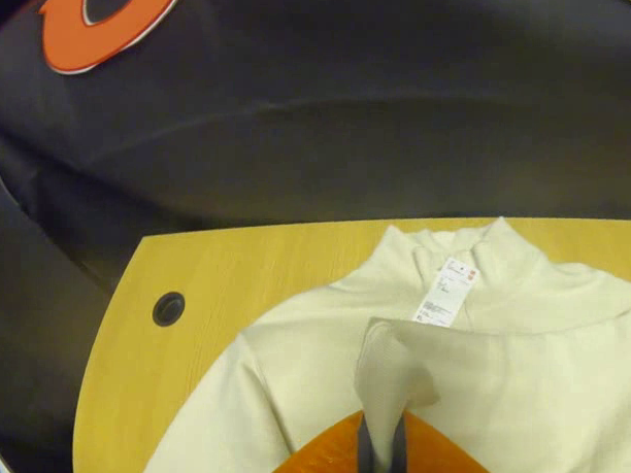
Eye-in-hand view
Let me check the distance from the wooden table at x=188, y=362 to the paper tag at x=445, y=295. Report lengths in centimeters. around 30.3 cm
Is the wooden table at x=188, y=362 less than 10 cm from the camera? no
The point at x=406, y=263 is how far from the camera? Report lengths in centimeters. around 34.6 cm
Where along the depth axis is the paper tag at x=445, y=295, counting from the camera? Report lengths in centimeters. around 30.7 cm
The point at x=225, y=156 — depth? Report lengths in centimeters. around 38.5 cm
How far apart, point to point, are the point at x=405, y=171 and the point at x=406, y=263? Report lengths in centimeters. around 12.1 cm
